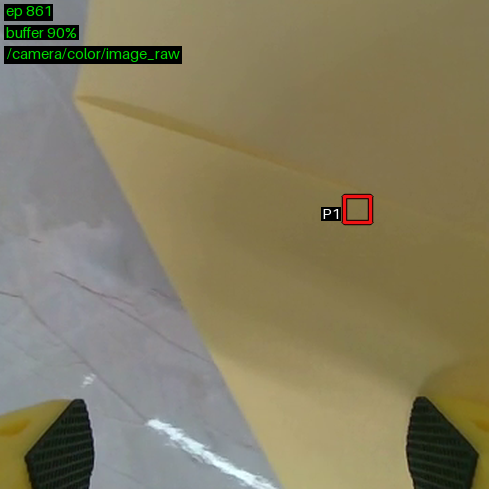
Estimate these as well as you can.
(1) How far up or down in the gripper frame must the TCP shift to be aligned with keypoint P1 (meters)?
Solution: 0.034 metres up.
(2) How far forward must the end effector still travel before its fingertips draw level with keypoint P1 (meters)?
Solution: ~0.015 metres.
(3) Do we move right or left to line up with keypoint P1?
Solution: Right.
